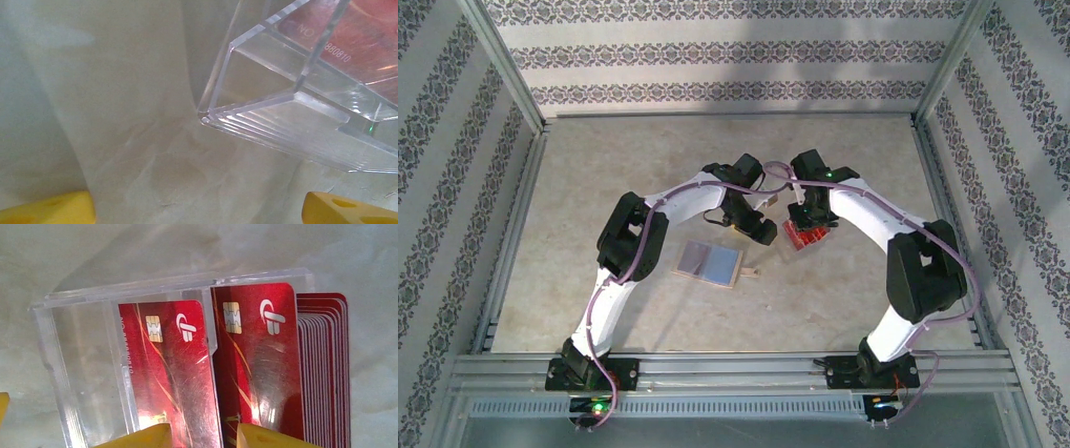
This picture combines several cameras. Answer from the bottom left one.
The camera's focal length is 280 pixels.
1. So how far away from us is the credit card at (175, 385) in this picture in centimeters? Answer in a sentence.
The distance between the lens and the credit card at (175, 385) is 11.3cm.
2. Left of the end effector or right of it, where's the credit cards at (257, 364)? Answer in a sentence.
The side of the gripper that the credit cards at (257, 364) is on is the right.
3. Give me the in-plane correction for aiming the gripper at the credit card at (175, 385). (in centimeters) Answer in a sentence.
To face the credit card at (175, 385) head-on, the hand should translate 1.2cm to the left and 0.4cm up.
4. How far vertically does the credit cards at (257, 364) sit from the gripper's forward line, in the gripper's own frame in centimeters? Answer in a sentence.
Viewed through the wrist-mounted camera, the credit cards at (257, 364) are displaced vertically from the gripper's boresight by 2.0cm up.
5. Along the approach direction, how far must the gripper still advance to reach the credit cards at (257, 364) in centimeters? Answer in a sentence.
The approach depth from the fingertips to the credit cards at (257, 364) is about 1.4cm.
